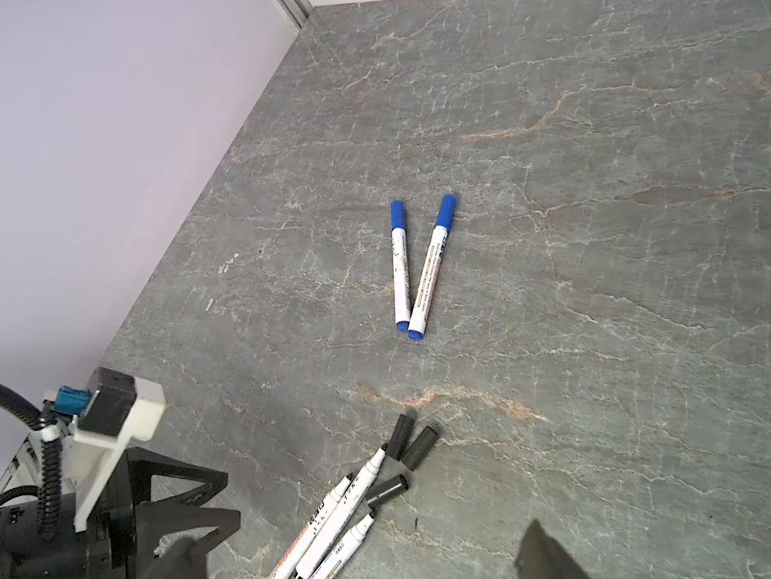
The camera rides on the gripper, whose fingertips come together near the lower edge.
[INFO] the black cap @ (413,457) lateral offset from jaws (cm; positive means right): 4.4
[INFO] jaw tip to the white pen @ (296,550) distance (cm): 34.5
